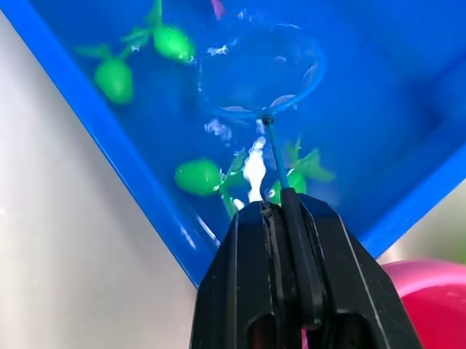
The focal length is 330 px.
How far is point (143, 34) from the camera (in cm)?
18.0
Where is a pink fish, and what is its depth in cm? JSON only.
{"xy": [219, 11], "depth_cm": 19.2}
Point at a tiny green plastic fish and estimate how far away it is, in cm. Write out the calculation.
Pixel: (174, 45)
Edge pixels: (146, 21), (194, 58)
Size in the image = sqrt((194 - 146)^2 + (58 - 21)^2) = 61 px
True size: about 3.2 cm
Distance from the camera = focal length * true size / size in the image = 330 * 3.2 / 61 = 17.3 cm
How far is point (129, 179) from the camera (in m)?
0.115
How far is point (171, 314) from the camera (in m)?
0.170
